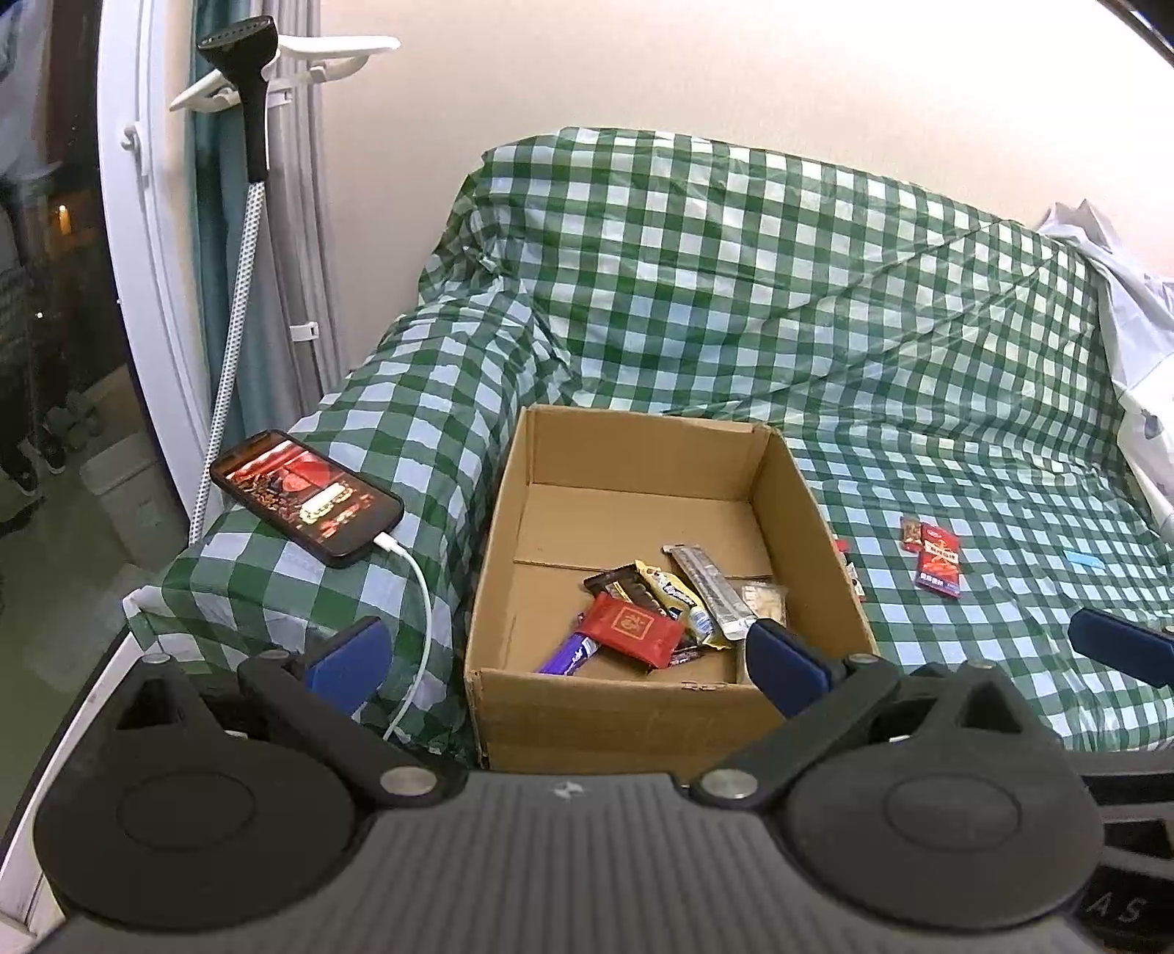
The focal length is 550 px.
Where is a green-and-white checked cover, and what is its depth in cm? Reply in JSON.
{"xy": [919, 343], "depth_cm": 75.0}
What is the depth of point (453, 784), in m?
0.059
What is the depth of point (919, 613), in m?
0.512
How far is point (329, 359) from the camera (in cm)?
104.6
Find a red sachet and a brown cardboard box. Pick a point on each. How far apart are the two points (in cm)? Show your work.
Red sachet: pixel (642, 634), depth ≈ 42.3 cm
Brown cardboard box: pixel (596, 488), depth ≈ 62.7 cm
Difference across the image ≈ 12.0 cm
Depth difference = 62.7 - 42.3 = 20.4 cm
Distance = sqrt(difference across the image^2 + depth difference^2) = sqrt(12.0^2 + 20.4^2) = 23.7 cm
